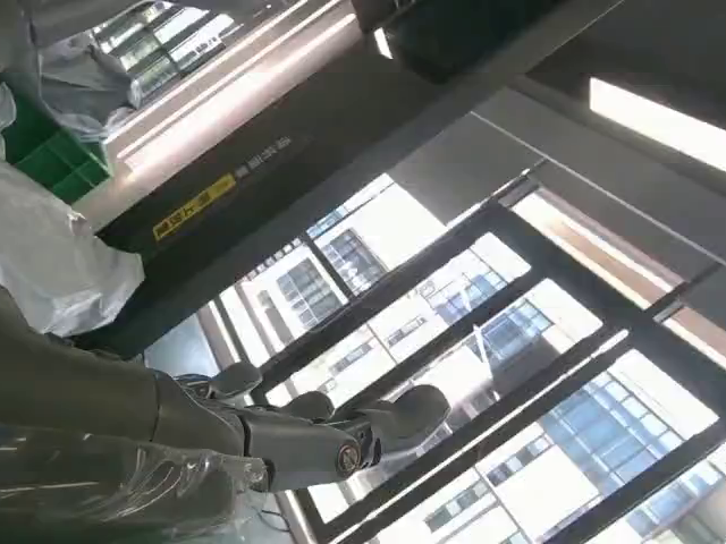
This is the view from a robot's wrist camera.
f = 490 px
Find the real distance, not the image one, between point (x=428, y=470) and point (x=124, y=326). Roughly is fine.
roughly 255 cm
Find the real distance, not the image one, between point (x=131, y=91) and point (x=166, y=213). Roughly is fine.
roughly 18 cm
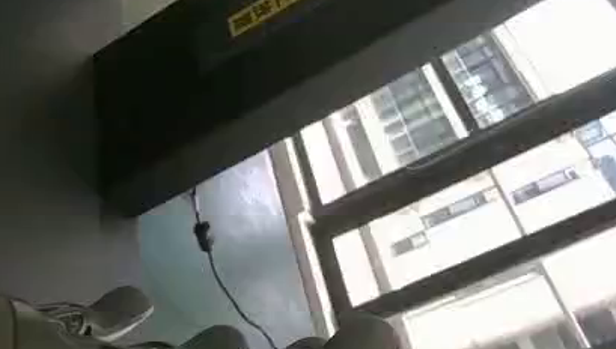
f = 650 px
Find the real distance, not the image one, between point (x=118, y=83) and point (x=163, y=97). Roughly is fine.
roughly 5 cm
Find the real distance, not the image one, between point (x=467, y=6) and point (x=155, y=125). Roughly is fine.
roughly 20 cm
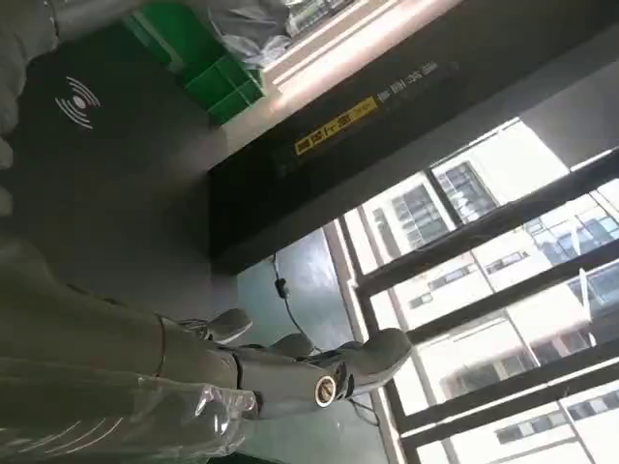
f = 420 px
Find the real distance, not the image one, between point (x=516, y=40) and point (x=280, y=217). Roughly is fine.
roughly 25 cm
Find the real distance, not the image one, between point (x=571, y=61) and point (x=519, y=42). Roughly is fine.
roughly 4 cm
